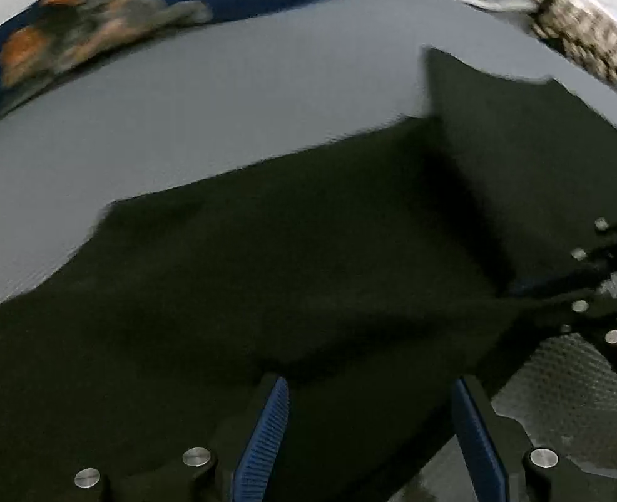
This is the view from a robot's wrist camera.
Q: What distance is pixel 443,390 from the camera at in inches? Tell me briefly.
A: 6.9in.
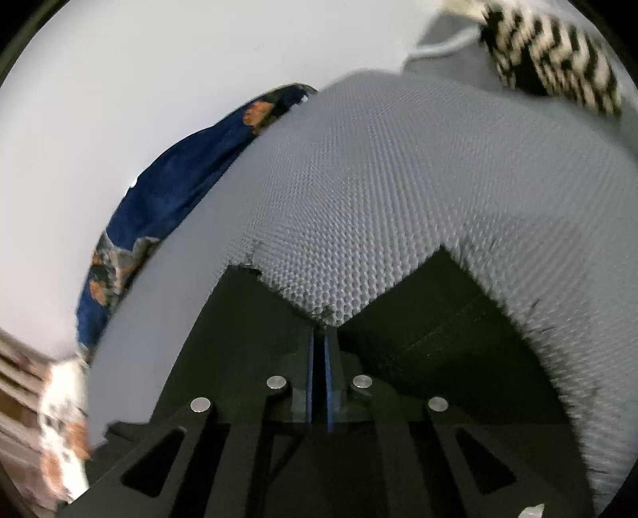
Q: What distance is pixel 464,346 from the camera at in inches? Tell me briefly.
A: 3.9in.
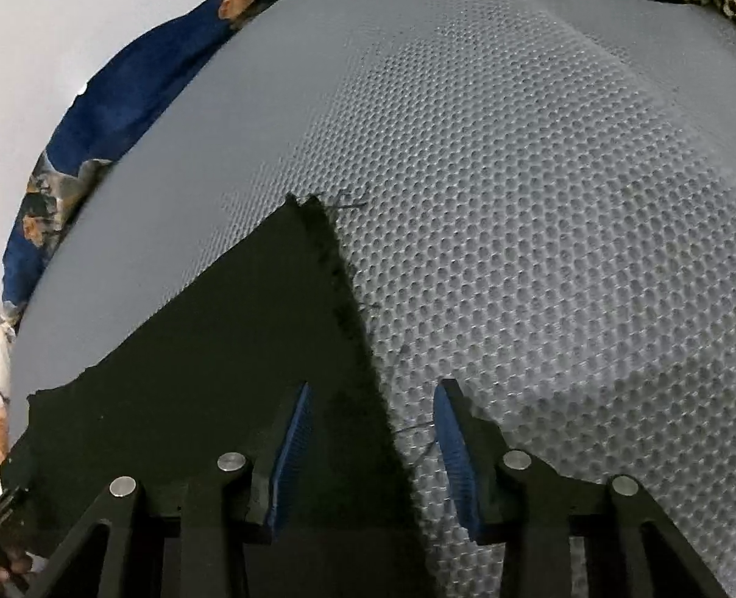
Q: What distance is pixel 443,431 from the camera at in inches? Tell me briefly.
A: 4.1in.
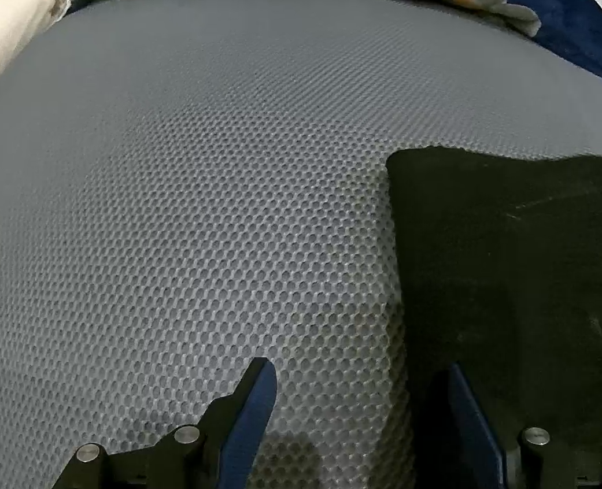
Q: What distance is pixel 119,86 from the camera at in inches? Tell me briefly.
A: 10.0in.
